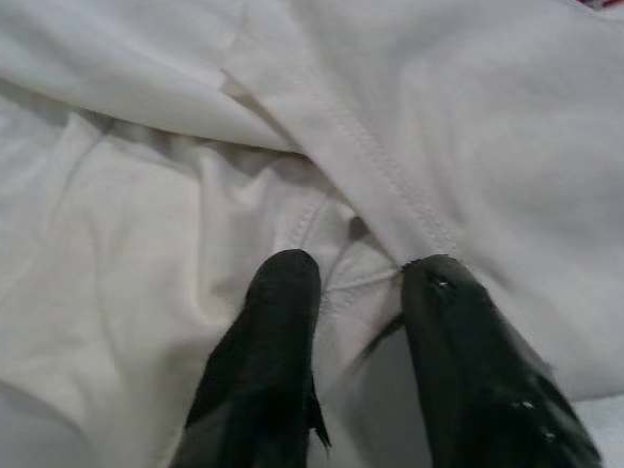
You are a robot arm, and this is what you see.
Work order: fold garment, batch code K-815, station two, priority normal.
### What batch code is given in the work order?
K-815

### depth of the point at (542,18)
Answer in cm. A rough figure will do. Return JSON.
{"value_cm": 11}

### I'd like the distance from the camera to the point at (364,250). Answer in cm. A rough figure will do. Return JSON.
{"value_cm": 11}

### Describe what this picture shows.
A close-up from a gripper's camera shows its two dark, worn fingertips against folded white fabric with stitched hems.

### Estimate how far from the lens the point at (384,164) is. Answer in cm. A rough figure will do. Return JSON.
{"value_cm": 11}

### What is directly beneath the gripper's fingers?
White stitched fabric

